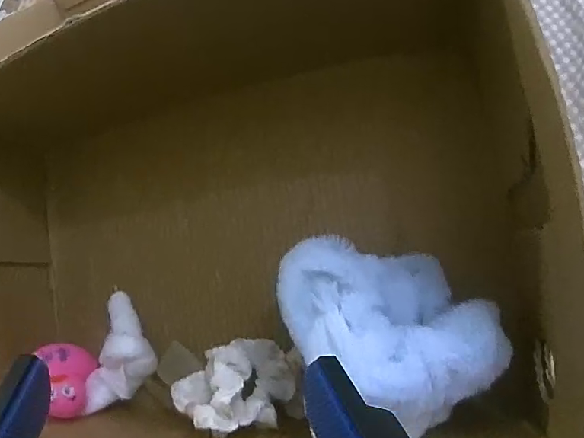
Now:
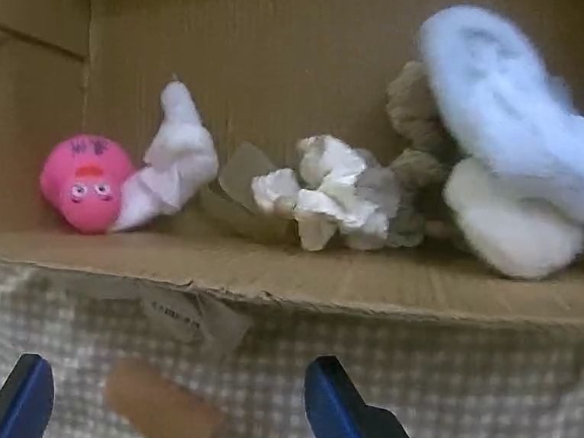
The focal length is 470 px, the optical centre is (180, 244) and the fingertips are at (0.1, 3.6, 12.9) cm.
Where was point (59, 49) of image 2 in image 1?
[25, 264]
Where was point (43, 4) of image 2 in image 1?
[5, 229]
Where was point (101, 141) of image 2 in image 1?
[65, 348]
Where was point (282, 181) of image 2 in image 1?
[195, 384]
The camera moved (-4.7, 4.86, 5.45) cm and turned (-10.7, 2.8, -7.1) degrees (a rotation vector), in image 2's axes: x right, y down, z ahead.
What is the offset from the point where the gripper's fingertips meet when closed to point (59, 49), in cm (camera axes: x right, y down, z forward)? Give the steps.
In image 1: (25, 264)
Lens distortion: too large to triangulate
Depth: about 22.8 cm
Right of the camera: about -6.4 cm
Down from the camera: about -10.3 cm
Offset = (right, down, depth) - fingertips = (-6.4, -10.3, 22.8) - (0.1, 3.6, 12.9) = (-6.5, -13.9, 9.9) cm
Would the fingertips close on that exact spot? no
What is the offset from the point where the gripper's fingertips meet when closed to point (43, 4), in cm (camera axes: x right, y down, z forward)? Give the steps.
In image 1: (5, 229)
Lens distortion: too large to triangulate
Depth: about 21.1 cm
Right of the camera: about -7.0 cm
Down from the camera: about -12.3 cm
Offset = (right, down, depth) - fingertips = (-7.0, -12.3, 21.1) - (0.1, 3.6, 12.9) = (-7.1, -15.9, 8.2) cm
Would the fingertips close on that exact spot? no
